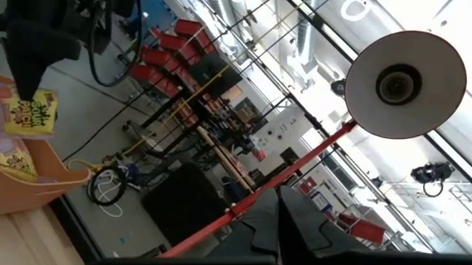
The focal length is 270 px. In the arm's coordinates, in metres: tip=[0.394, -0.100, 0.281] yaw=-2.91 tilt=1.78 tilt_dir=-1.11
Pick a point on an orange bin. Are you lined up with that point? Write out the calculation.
Orange bin: at (7, 195)
Where the gripper would land if lowered straight down: below the picture
Error right in the picture ≈ -0.157 m
Error up in the picture ≈ 0.193 m
Picture right, in the arm's axes = (cos(yaw), sin(yaw)) = (cos(-2.91), sin(-2.91)) = (-0.973, -0.230)
Picture up, in the arm's axes = (-sin(yaw), cos(yaw)) = (0.230, -0.973)
Move = error right × picture right + error up × picture up = -0.157 × (-0.973, -0.230) + 0.193 × (0.230, -0.973) = (0.197, -0.152) m
Target = tip + move = (0.394, -0.100) + (0.197, -0.152) = (0.591, -0.252) m
Distance to move = √(0.197² + (-0.152)²) = 0.249 m
Lined up (within 0.02 m)? 0.249 ≥ 0.02, so no
